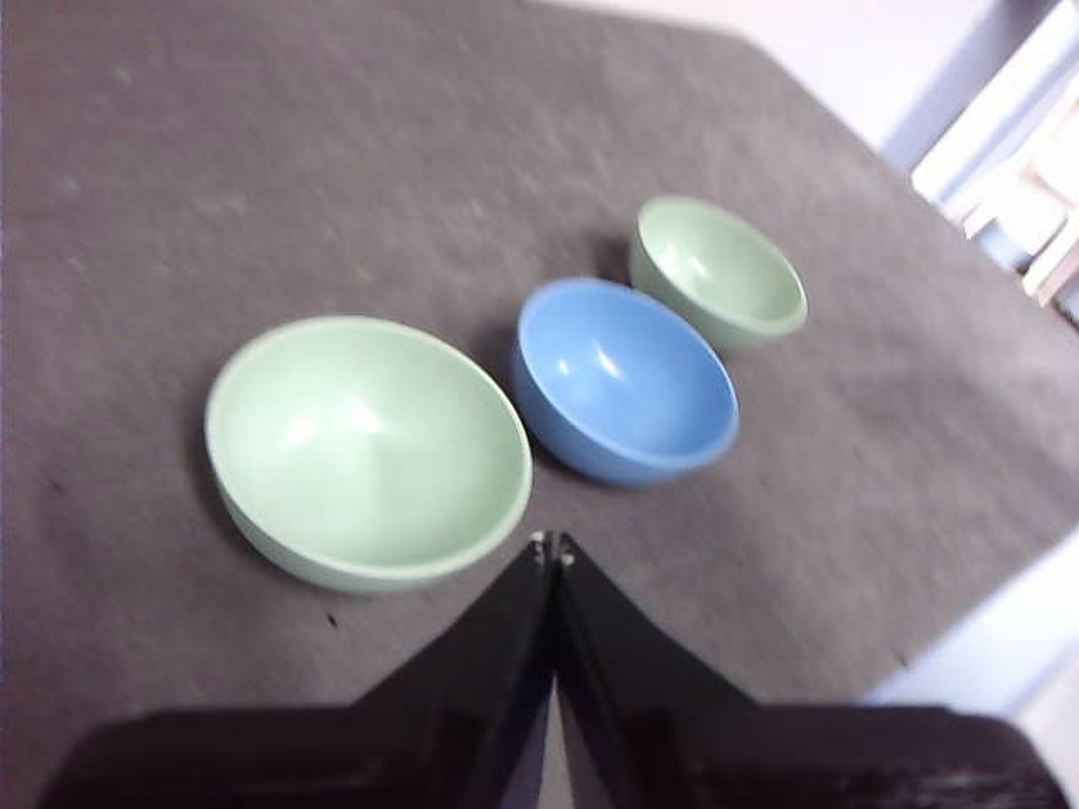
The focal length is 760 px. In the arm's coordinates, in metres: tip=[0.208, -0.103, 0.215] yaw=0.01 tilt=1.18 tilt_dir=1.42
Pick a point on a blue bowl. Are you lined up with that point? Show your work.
Blue bowl: at (624, 381)
Going straight down, the gripper lands: below the image
Offset right in the image ≈ 0.126 m
Offset up in the image ≈ 0.296 m
Image right, in the arm's axes = (cos(yaw), sin(yaw)) = (cos(0.01), sin(0.01)) = (1.000, 0.010)
Image up, in the arm's axes = (-sin(yaw), cos(yaw)) = (-0.010, 1.000)
Move = offset right · image right + offset up · image up = 0.126 · (1.000, 0.010) + 0.296 · (-0.010, 1.000) = (0.123, 0.297) m
Goal = tip + move = (0.208, -0.103) + (0.123, 0.297) = (0.331, 0.194) m
Distance to move = √(0.123² + 0.297²) = 0.321 m
Lined up (within 0.02 m)? 0.321 ≥ 0.02, so no
